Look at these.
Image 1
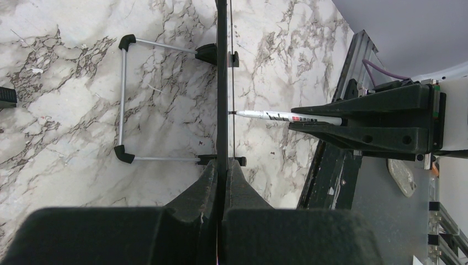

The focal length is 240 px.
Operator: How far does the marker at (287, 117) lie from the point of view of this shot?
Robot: 264 mm
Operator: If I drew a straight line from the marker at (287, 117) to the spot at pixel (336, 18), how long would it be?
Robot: 541 mm
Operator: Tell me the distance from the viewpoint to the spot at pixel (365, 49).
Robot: 703 mm
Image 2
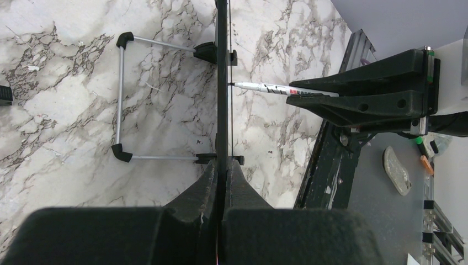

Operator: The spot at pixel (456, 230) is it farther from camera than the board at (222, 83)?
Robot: Yes
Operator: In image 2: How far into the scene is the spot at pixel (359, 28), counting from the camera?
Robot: 714 mm
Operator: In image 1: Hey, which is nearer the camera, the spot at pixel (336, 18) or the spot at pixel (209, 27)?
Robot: The spot at pixel (209, 27)
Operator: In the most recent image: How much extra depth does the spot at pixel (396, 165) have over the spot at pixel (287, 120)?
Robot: 222 mm
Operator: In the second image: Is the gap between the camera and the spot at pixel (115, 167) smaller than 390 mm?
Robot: Yes
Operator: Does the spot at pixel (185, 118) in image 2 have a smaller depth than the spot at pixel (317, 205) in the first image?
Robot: Yes
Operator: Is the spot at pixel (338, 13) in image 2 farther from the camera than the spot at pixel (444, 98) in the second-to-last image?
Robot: Yes
